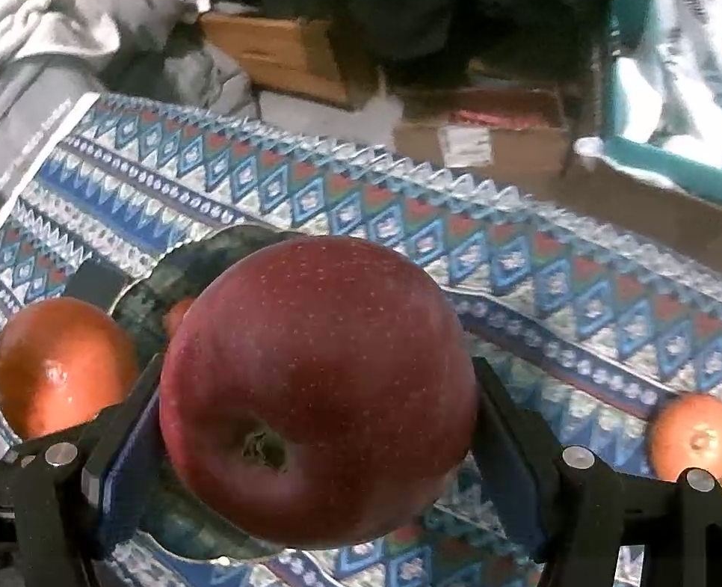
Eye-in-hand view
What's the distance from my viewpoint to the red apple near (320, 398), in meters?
About 0.081 m.
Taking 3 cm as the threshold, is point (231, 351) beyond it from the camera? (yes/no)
yes
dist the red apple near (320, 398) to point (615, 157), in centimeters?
Roughly 42.7 cm.
